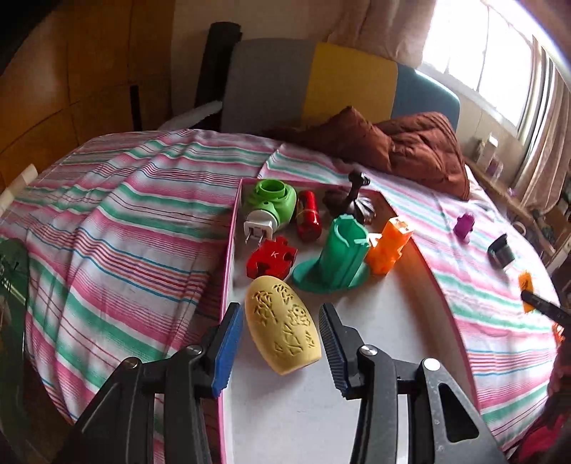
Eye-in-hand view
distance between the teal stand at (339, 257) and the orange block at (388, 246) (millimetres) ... 58
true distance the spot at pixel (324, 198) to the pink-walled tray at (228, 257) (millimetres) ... 132
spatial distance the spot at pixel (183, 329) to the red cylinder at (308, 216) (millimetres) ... 155
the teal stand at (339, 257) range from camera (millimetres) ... 160
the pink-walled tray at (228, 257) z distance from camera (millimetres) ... 165
